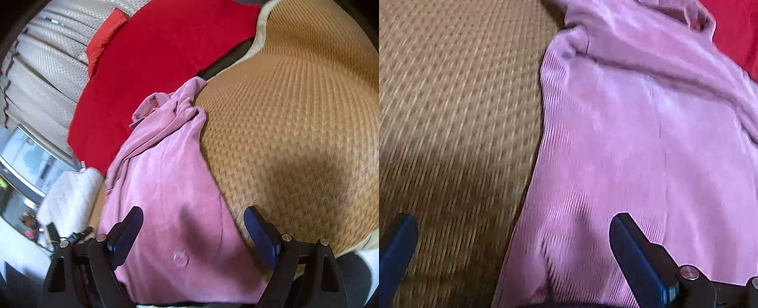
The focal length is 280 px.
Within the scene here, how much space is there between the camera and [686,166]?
0.698ft

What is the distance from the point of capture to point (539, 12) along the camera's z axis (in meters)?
0.299

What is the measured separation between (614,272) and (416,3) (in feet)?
0.961

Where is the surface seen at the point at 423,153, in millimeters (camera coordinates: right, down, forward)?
(-86, 0, 150)

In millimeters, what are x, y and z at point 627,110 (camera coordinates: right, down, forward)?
(50, -34, 224)

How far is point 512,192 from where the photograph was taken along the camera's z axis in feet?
0.536

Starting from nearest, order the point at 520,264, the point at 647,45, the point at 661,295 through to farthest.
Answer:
the point at 661,295 < the point at 520,264 < the point at 647,45

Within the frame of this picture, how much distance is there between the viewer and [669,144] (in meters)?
0.220

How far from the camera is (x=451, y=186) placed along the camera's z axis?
0.485 ft

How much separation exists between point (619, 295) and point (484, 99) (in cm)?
15.9

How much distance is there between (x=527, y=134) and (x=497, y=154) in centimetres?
2.9

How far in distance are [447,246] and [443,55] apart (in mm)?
154

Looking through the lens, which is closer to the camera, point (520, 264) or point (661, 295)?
point (661, 295)

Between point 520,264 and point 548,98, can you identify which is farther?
point 548,98

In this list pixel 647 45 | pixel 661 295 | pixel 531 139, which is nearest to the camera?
pixel 661 295

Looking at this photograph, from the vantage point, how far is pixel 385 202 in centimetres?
12.4

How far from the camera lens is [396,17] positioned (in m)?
0.200

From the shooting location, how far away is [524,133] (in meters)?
0.192

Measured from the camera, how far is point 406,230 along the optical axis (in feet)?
0.294

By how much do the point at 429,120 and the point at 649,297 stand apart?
0.527ft

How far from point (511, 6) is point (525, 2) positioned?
29 mm

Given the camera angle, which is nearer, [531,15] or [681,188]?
[681,188]

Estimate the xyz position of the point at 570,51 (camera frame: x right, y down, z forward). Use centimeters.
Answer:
(0.4, -9.5, 24.6)
